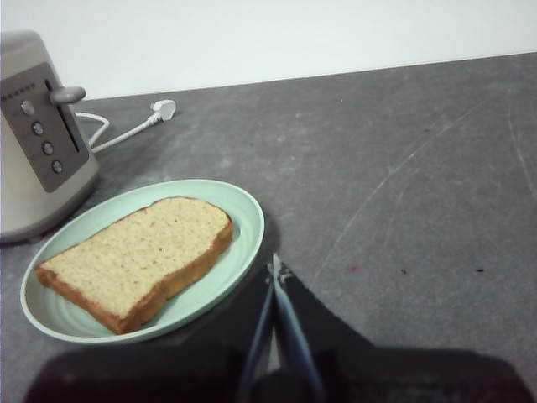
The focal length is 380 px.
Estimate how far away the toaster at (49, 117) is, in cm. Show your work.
Physical size ≈ 18.0 cm
Edges: (49, 55), (49, 228)
Size in pixels = 228 - 55 = 173 px
Depth = focal length * physical size / size in pixels = 380 * 18.0 / 173 = 39.5 cm
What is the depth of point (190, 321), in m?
0.260
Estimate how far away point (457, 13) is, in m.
0.638
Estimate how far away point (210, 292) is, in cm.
29.7
